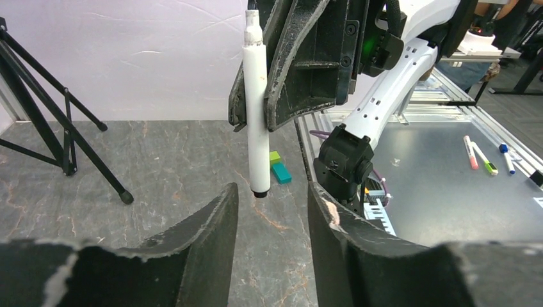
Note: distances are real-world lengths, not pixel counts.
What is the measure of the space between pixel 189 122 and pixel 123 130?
6.15 inches

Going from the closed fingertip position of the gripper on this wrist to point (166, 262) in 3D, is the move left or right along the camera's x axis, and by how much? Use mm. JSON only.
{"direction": "left", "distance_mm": 17}

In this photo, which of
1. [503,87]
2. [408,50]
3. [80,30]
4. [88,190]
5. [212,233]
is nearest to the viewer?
[212,233]

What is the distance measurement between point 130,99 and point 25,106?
0.910 ft

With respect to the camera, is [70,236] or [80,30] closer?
[70,236]

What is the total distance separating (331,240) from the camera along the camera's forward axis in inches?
3.04

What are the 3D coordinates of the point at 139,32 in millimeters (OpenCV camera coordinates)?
(-304, -271, 611)

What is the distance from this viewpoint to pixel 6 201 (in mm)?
501

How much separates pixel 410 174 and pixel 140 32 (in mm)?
679

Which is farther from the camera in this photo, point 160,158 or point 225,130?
point 225,130

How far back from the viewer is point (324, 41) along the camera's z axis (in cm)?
16.1

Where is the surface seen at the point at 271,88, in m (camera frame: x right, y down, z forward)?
(-0.002, -0.026, 0.111)

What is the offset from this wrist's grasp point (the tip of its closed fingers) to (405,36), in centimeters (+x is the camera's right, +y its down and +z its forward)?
(16.0, -16.2, 18.6)

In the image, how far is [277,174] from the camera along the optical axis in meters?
0.58

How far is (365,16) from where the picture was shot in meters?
0.17

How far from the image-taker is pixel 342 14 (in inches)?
6.02

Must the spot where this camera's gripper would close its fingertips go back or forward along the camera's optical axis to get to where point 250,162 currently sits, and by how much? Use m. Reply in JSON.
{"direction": "back", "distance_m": 0.024}

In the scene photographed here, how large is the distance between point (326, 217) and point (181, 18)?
0.64 m

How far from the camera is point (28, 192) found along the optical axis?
0.52 meters

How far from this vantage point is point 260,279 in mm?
422

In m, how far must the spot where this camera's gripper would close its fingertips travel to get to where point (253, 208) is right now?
0.38

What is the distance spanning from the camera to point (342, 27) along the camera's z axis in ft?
0.51

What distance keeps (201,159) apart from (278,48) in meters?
0.52

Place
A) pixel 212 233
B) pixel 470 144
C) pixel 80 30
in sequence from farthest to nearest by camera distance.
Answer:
pixel 470 144 → pixel 80 30 → pixel 212 233

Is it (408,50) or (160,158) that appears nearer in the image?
(408,50)

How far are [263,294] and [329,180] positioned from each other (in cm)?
22.2

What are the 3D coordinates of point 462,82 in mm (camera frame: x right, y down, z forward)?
(841, -325, 1235)
